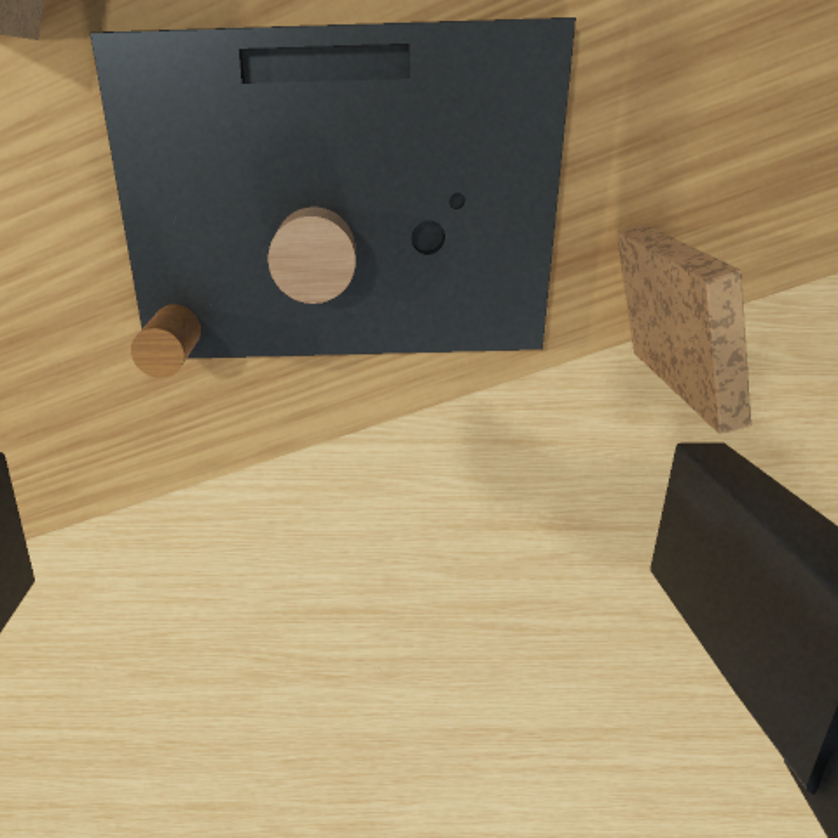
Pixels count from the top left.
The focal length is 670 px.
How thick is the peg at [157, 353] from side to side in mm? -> About 26 mm
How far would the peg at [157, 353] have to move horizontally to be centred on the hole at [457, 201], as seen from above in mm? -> About 161 mm
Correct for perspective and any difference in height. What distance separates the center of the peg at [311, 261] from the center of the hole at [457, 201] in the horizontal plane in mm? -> About 75 mm
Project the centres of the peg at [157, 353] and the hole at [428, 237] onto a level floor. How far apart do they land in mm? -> About 142 mm
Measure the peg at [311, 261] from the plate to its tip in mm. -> About 27 mm
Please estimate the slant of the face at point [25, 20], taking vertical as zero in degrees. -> About 0 deg
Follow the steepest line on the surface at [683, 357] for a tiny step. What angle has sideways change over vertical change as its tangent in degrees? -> About 0 deg
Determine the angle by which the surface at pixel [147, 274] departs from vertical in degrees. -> About 90 deg
